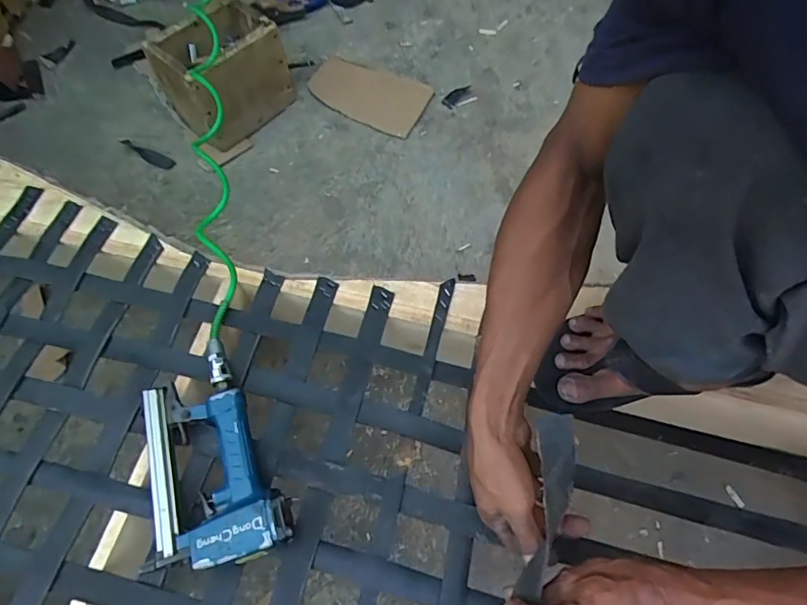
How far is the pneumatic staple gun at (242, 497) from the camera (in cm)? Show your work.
Endpoints: (215, 339), (215, 567)
True span ≈ 24.0 cm
Span in the image = 567 - 339 = 228 px
Focal length ≈ 490 px
Depth = focal length × true span / span in the image = 490 × 24.0 / 228 = 51.6 cm
